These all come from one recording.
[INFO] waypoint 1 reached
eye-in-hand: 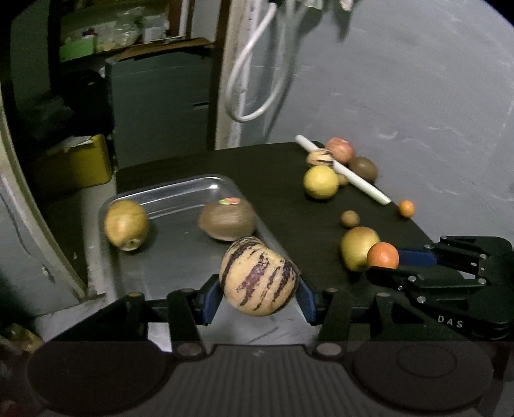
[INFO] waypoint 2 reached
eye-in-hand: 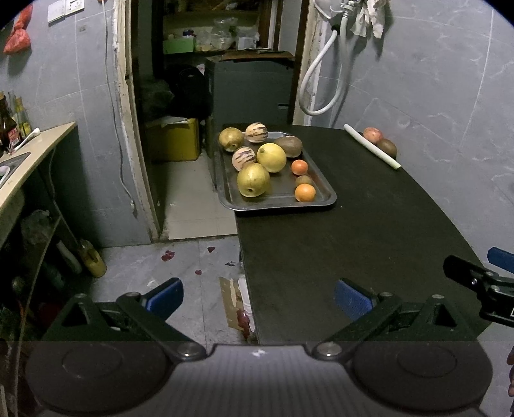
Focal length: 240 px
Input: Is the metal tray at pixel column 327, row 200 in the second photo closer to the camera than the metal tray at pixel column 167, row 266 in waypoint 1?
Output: no
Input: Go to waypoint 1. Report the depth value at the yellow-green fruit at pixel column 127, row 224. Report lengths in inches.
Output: about 9.2 inches
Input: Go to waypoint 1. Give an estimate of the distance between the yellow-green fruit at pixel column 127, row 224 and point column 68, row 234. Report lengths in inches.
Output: about 48.7 inches
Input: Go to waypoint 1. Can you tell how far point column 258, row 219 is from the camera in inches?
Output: about 12.5 inches
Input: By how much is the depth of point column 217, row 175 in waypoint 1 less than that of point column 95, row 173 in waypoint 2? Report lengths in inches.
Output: 19.5 inches
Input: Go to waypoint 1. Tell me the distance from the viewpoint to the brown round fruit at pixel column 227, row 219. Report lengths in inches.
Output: about 10.8 inches
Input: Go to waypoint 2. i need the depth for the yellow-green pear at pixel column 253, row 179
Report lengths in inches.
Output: about 14.6 inches
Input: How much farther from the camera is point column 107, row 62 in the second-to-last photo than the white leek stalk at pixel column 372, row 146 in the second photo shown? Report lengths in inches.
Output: 4.4 inches
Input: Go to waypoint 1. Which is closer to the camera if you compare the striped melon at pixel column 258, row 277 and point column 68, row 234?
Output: the striped melon at pixel column 258, row 277
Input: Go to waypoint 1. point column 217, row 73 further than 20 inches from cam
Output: yes
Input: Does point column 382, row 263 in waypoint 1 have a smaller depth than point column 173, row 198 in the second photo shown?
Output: yes
